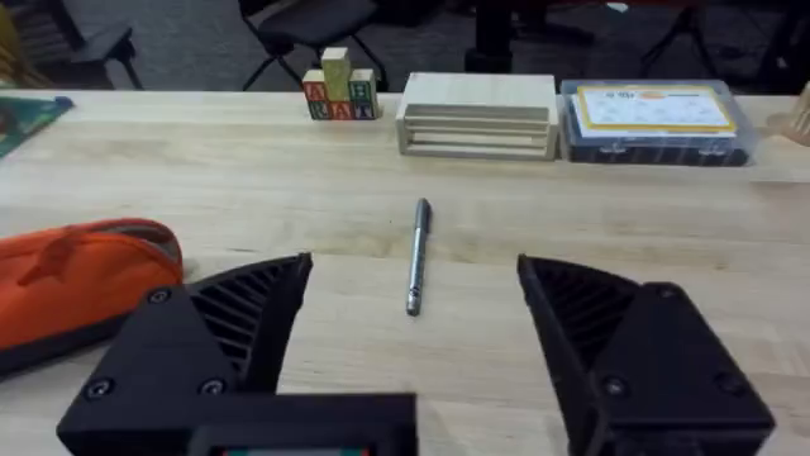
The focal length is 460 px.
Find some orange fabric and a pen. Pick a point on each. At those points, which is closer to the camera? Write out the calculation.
Orange fabric: pixel (80, 272), depth ≈ 37.2 cm
Pen: pixel (423, 207), depth ≈ 48.7 cm
Comparison: 37.2 < 48.7
Closer: orange fabric
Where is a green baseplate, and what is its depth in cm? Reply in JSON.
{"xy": [27, 114], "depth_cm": 69.5}
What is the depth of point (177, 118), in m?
0.675
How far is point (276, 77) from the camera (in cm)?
239.1
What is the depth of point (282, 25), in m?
2.017
